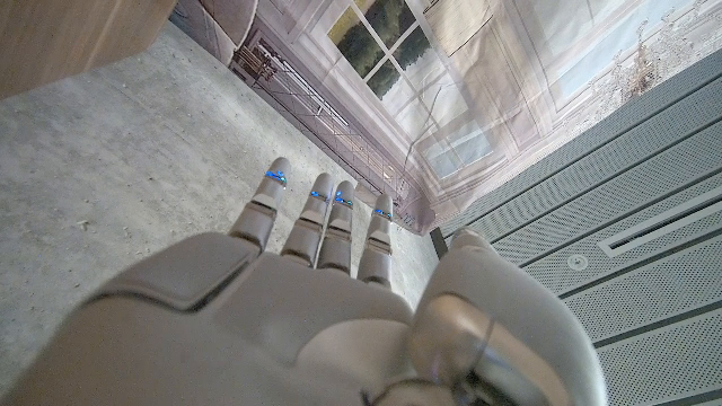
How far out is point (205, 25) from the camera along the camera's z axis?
511mm

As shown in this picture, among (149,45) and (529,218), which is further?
(529,218)

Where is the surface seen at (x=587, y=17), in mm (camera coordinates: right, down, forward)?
(448, -363, 507)

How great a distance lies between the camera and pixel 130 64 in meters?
0.46

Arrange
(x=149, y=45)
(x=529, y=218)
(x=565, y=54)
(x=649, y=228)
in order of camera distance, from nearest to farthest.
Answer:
1. (x=149, y=45)
2. (x=565, y=54)
3. (x=649, y=228)
4. (x=529, y=218)

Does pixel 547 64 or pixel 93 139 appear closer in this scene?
pixel 93 139

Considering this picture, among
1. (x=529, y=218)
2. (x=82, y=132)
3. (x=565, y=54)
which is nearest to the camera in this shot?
(x=82, y=132)

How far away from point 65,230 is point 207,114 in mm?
354

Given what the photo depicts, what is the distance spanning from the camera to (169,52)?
22.10 inches

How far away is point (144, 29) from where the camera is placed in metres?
0.45

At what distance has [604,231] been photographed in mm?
1162

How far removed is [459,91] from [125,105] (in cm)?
68.6

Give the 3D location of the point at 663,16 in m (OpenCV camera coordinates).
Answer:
(0.640, -0.388, 0.540)

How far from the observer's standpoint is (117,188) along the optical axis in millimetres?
346

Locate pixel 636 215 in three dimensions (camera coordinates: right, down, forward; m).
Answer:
(1.206, 0.017, 1.115)

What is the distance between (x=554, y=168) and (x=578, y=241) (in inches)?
17.50

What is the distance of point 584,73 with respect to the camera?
1.941 ft

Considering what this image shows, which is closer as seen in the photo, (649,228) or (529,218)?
(649,228)

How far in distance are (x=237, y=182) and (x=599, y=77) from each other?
34.44 inches

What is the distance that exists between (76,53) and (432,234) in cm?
166.5

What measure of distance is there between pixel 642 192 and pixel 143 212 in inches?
69.32

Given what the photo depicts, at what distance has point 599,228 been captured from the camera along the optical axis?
1.18 m

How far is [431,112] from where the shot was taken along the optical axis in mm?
684
